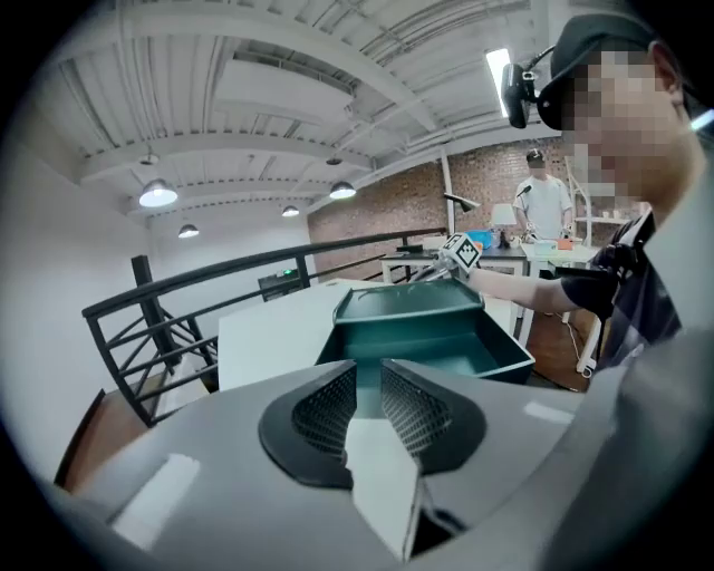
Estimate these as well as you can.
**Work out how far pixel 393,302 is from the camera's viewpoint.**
about 11.4 in

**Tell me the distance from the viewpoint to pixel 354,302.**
about 12.4 in

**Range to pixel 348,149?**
about 108.2 in

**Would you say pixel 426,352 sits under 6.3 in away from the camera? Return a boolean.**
false

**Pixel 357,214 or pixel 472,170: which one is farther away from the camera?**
pixel 357,214

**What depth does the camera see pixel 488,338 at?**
about 8.0 in

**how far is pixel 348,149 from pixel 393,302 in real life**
about 141.9 in

